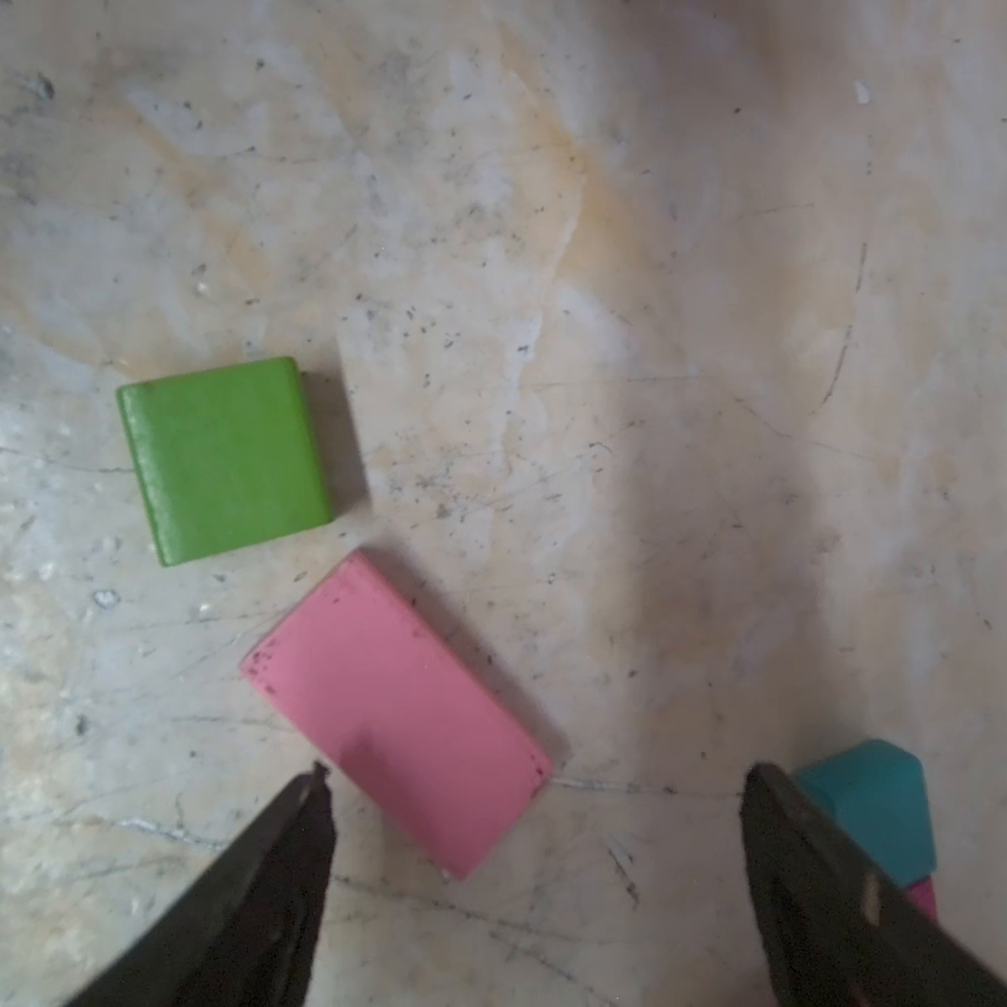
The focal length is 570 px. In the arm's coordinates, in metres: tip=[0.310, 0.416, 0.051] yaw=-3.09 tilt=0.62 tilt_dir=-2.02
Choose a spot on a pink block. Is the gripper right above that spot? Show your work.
Pink block: pixel (400, 710)
Going straight down, the gripper lands at: (498, 772)
Offset right in the picture ≈ -0.019 m
Offset up in the picture ≈ 0.013 m
Picture right, in the arm's axes = (cos(yaw), sin(yaw)) = (cos(-3.09), sin(-3.09)) = (-0.999, -0.052)
Picture up, in the arm's axes = (-sin(yaw), cos(yaw)) = (0.052, -0.999)
Move = offset right * picture right + offset up * picture up = -0.019 * (-0.999, -0.052) + 0.013 * (0.052, -0.999) = (0.020, -0.012) m
New position = tip + move = (0.310, 0.416) + (0.020, -0.012) = (0.330, 0.404) m
Length of the move = sqrt(0.020^2 + (-0.012)^2) = 0.023 m
Lined up (within 0.02 m)? 0.023 >= 0.02, so no
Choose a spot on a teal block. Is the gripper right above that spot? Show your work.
Teal block: pixel (870, 802)
Going straight down, the gripper lands at: (498, 772)
Offset right in the picture ≈ 0.097 m
Offset up in the picture ≈ -0.018 m
Picture right, in the arm's axes = (cos(yaw), sin(yaw)) = (cos(-3.09), sin(-3.09)) = (-0.999, -0.052)
Picture up, in the arm's axes = (-sin(yaw), cos(yaw)) = (0.052, -0.999)
Move = offset right * picture right + offset up * picture up = 0.097 * (-0.999, -0.052) + (-0.018) * (0.052, -0.999) = (-0.098, 0.013) m
New position = tip + move = (0.310, 0.416) + (-0.098, 0.013) = (0.212, 0.429) m
Length of the move = sqrt((-0.098)^2 + 0.013^2) = 0.099 m
Lined up (within 0.02 m)? 0.099 >= 0.02, so no
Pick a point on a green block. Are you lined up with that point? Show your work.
Green block: pixel (226, 462)
Going straight down, the gripper lands at: (498, 772)
Offset right in the picture ≈ -0.052 m
Offset up in the picture ≈ 0.057 m
Picture right, in the arm's axes = (cos(yaw), sin(yaw)) = (cos(-3.09), sin(-3.09)) = (-0.999, -0.052)
Picture up, in the arm's axes = (-sin(yaw), cos(yaw)) = (0.052, -0.999)
Move = offset right * picture right + offset up * picture up = -0.052 * (-0.999, -0.052) + 0.057 * (0.052, -0.999) = (0.055, -0.054) m
New position = tip + move = (0.310, 0.416) + (0.055, -0.054) = (0.365, 0.362) m
Length of the move = sqrt(0.055^2 + (-0.054)^2) = 0.077 m
Lined up (within 0.02 m)? 0.077 >= 0.02, so no
